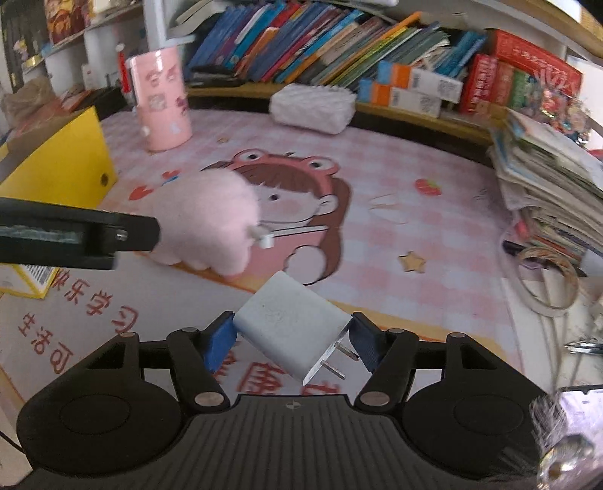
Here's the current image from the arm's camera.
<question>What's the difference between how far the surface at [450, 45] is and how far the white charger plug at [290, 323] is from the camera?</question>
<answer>8 inches</answer>
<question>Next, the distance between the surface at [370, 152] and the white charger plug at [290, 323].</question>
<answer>13 inches</answer>
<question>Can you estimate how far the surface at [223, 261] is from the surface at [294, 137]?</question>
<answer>11 inches</answer>
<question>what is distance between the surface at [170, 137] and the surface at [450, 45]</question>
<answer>20 inches</answer>
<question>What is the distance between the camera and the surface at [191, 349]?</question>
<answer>3 inches</answer>
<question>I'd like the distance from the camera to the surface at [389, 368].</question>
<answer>3 inches</answer>
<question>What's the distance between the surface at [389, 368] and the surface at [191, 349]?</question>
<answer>2 inches</answer>
